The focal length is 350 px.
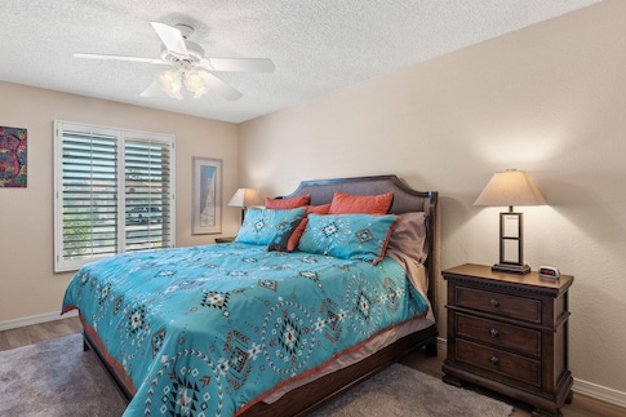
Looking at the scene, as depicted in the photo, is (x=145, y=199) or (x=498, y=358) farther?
(x=145, y=199)

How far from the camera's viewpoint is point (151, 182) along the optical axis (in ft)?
14.4

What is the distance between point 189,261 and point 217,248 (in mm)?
717

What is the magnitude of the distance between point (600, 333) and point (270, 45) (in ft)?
9.93

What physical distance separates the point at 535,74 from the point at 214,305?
2.64 m

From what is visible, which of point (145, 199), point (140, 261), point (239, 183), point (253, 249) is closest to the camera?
point (140, 261)

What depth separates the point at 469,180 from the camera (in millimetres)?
2937

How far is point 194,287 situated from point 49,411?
124cm

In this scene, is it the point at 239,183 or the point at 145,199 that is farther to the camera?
the point at 239,183

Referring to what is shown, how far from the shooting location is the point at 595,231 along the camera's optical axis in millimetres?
2381

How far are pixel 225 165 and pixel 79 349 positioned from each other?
9.94ft

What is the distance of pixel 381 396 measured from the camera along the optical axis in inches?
89.9

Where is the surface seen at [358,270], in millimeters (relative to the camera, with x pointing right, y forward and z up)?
(288, 2366, -408)

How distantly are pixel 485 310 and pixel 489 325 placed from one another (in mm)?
95

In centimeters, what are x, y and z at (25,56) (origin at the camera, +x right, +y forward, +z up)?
(-240, 277, 127)

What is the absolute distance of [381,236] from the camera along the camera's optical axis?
2.72m

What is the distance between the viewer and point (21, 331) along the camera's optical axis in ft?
10.9

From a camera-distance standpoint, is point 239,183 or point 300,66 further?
point 239,183

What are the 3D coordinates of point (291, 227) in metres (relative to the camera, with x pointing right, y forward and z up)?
(-0.21, 3.18, -0.17)

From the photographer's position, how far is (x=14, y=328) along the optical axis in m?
3.37

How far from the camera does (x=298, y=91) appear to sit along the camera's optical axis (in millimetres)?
3880

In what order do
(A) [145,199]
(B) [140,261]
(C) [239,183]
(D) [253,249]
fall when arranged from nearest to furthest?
1. (B) [140,261]
2. (D) [253,249]
3. (A) [145,199]
4. (C) [239,183]

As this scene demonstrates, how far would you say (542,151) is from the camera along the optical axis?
8.43 feet
